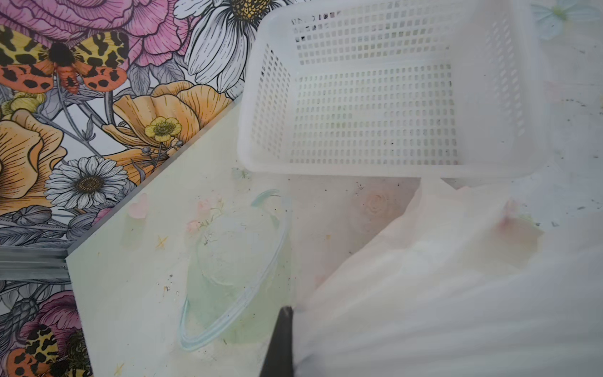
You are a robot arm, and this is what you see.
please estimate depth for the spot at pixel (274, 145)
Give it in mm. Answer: 384 millimetres
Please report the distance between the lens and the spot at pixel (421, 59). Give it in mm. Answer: 409 millimetres
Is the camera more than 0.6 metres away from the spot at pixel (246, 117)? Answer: no
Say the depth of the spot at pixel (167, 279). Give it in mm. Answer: 421 millimetres
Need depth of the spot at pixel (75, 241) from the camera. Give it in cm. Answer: 51.0 centimetres
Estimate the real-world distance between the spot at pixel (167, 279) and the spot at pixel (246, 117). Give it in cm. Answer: 30.3 centimetres
